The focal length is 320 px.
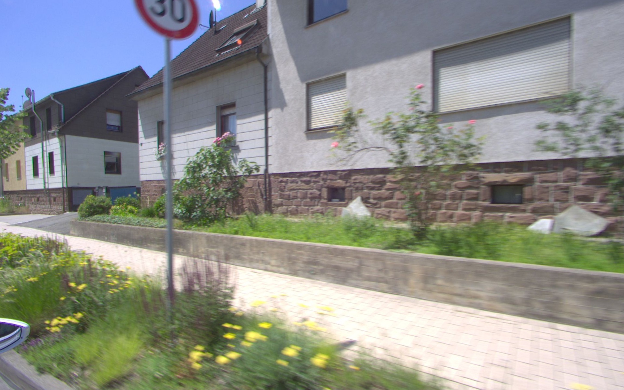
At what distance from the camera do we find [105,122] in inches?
845

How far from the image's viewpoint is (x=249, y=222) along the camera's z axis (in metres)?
7.17

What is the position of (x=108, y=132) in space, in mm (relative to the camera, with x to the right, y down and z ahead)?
(-13853, -4483, 21620)

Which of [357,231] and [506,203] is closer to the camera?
[357,231]

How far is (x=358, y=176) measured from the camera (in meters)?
7.82

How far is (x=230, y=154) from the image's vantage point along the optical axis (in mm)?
10042

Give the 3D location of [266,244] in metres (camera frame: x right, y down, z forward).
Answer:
(-0.87, 0.79, 5.99)

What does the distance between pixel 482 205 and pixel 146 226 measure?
847 cm

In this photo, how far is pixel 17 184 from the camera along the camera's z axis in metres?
27.5

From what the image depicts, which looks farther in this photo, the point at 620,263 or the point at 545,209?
the point at 545,209

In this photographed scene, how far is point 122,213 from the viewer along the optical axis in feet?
37.6

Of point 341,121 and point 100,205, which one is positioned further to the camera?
point 100,205

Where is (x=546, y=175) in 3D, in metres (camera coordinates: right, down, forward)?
(4.12, -0.42, 5.62)

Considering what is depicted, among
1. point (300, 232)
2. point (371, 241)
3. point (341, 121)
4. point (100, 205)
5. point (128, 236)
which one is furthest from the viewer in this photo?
point (100, 205)

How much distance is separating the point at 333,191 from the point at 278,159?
6.57ft

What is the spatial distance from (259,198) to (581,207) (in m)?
7.68

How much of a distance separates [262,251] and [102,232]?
7.39 metres

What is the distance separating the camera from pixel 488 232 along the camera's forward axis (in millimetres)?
4712

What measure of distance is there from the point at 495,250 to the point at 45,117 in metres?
28.4

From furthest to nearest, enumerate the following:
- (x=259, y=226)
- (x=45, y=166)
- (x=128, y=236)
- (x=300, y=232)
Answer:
1. (x=45, y=166)
2. (x=128, y=236)
3. (x=259, y=226)
4. (x=300, y=232)

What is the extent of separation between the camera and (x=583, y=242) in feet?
14.4

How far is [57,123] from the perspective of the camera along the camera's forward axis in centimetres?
2070

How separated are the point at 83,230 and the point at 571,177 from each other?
14.1 metres
